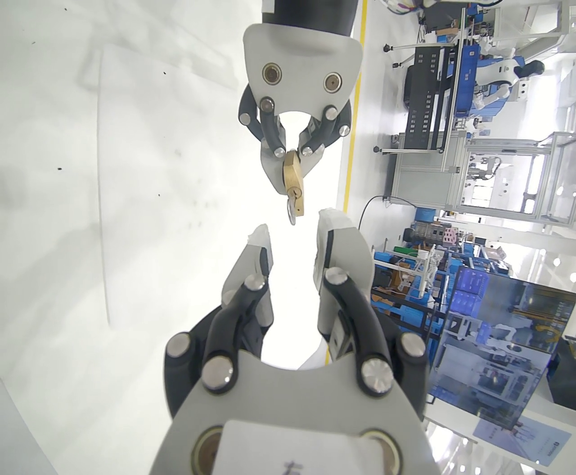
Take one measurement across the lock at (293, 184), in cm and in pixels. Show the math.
Physical size ≈ 4.9 cm
Opposite edges: (289, 151), (298, 216)
Size in pixels = √((298 − 289)² + (216 − 151)²) = 66 px
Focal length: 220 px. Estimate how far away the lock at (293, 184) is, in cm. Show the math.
Depth = focal length × physical size / size in pixels = 220 × 4.9 / 66 = 16.3 cm
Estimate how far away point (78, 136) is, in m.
0.176
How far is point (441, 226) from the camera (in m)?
4.829
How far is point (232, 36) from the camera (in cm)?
26.3
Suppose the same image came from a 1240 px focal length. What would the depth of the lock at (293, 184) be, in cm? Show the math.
Depth = focal length × physical size / size in pixels = 1240 × 4.9 / 66 = 92.1 cm
